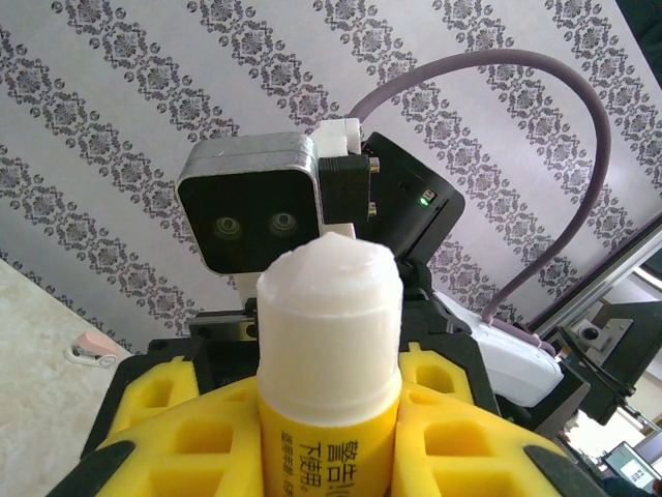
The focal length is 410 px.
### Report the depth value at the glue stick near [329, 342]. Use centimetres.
Roughly 6.1 centimeters

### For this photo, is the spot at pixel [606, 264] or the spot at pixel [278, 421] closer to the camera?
The spot at pixel [278, 421]

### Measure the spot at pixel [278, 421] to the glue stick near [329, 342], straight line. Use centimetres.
Roughly 1.7 centimeters

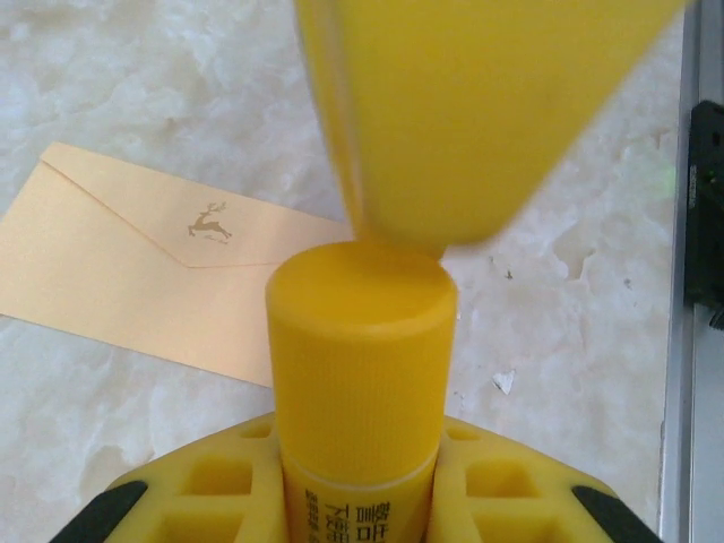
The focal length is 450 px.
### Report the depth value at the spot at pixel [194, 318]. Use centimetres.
Roughly 24.6 centimeters

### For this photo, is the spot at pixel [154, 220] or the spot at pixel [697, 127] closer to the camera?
The spot at pixel [154, 220]

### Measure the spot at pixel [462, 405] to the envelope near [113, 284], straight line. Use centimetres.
Roughly 20.6 centimeters

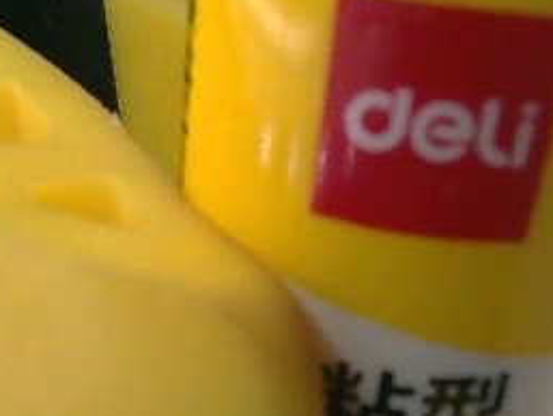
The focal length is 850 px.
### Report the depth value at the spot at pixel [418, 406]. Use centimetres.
Roughly 4.2 centimeters

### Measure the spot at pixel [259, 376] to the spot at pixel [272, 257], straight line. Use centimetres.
Roughly 0.6 centimeters

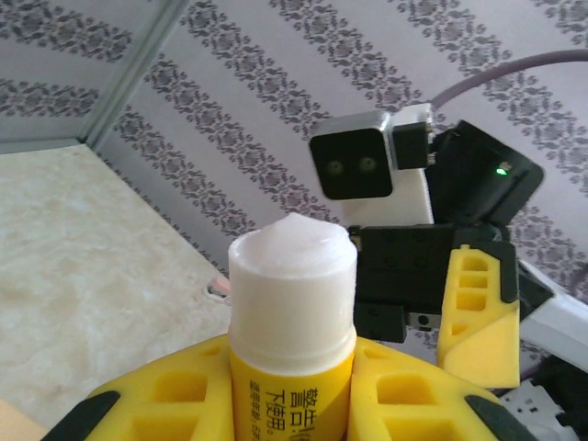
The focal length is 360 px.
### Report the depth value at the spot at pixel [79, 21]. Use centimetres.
Roughly 56.2 centimeters

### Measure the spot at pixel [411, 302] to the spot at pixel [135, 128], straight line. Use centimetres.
Roughly 73.5 centimeters

